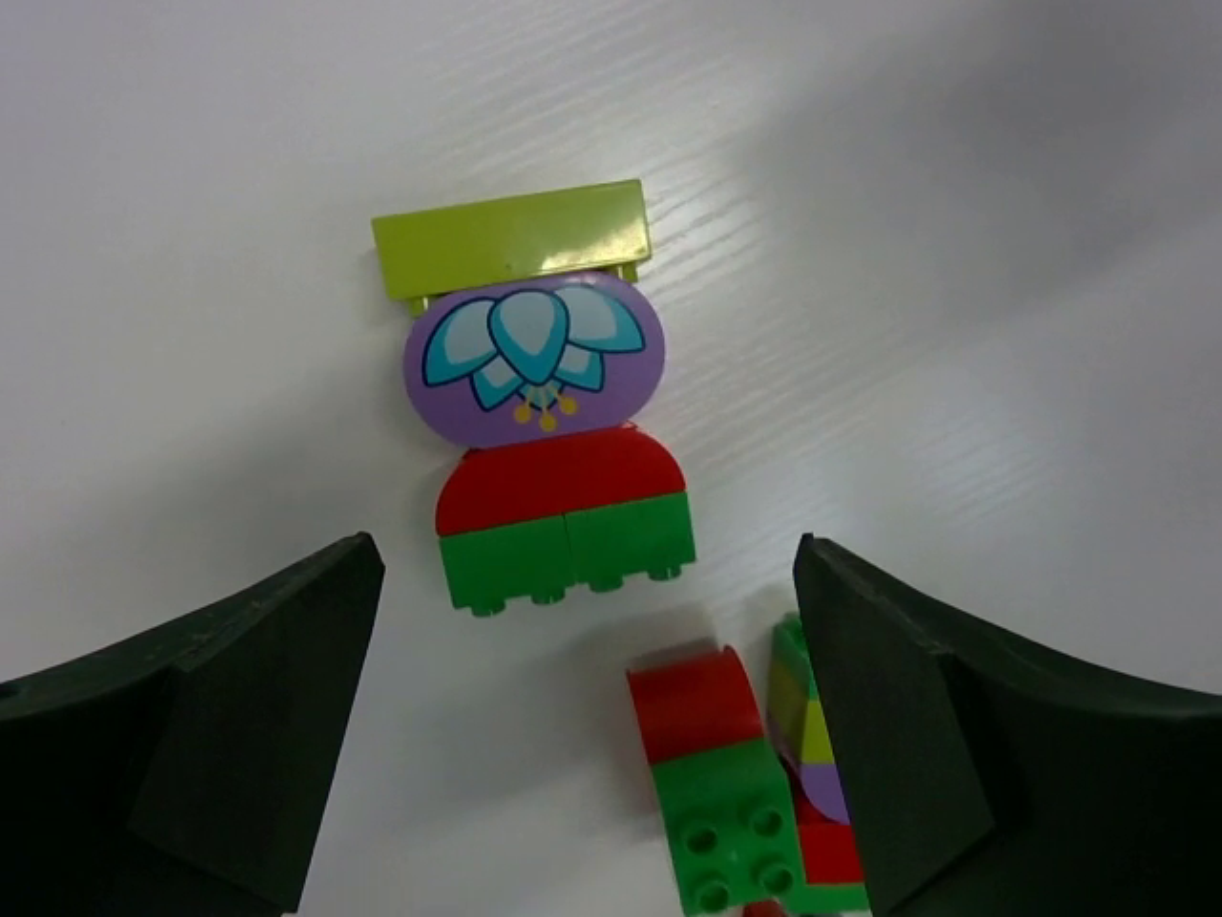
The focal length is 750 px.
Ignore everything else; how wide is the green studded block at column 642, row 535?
1.8 cm.

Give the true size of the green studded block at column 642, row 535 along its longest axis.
3.1 cm.

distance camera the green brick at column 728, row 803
17.8 cm.

